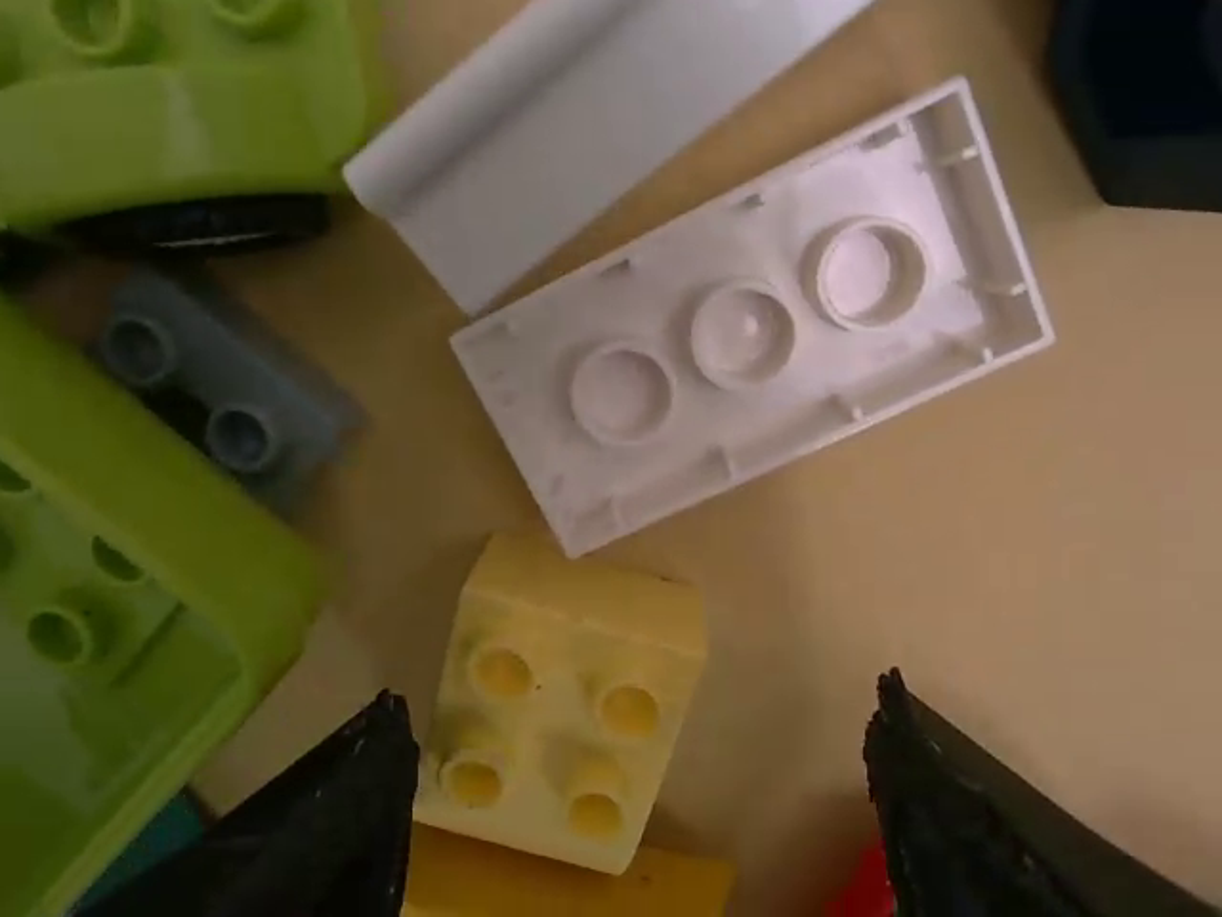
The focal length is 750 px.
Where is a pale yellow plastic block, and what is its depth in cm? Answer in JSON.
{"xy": [575, 660], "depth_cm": 9.6}
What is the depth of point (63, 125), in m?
0.07
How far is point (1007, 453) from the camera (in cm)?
10.5
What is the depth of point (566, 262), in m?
0.10
